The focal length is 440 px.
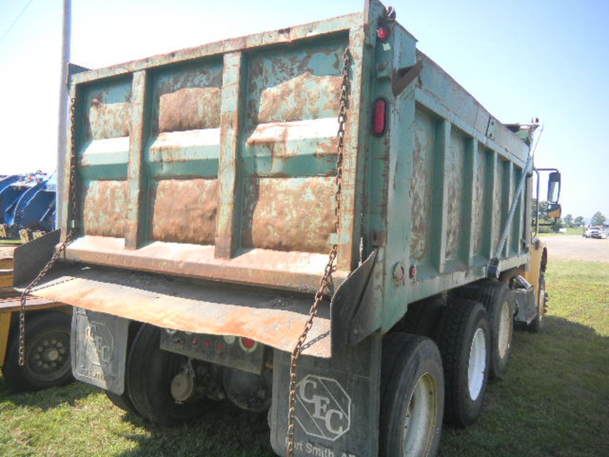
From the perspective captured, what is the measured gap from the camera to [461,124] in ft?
11.0

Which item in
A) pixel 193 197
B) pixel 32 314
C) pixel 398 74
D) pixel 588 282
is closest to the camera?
pixel 398 74

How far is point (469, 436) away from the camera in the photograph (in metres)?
3.41

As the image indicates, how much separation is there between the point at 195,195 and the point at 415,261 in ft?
4.79

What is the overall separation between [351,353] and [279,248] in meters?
0.68

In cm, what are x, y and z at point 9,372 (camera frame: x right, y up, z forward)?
(-262, -128, 391)

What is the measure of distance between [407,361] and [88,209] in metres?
2.58

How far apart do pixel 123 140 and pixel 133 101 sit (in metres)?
0.30

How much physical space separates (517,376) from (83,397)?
443 centimetres

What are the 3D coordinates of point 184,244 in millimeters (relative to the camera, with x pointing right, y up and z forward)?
(-774, -105, 2832)

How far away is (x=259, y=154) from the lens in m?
2.52

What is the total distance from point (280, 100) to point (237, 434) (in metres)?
2.45

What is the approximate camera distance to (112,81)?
3293 mm

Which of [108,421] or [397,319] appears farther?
[108,421]

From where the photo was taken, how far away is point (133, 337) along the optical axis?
11.1ft

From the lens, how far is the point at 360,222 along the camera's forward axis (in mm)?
2193

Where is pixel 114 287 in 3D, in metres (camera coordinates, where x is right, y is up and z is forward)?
(-1.31, -0.41, 3.02)

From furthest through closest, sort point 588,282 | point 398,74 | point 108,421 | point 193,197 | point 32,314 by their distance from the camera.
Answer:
point 588,282 > point 32,314 > point 108,421 > point 193,197 > point 398,74

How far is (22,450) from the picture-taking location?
307cm

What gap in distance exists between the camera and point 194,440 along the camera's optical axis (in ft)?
10.6

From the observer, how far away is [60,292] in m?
3.12

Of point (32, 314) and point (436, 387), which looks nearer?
point (436, 387)
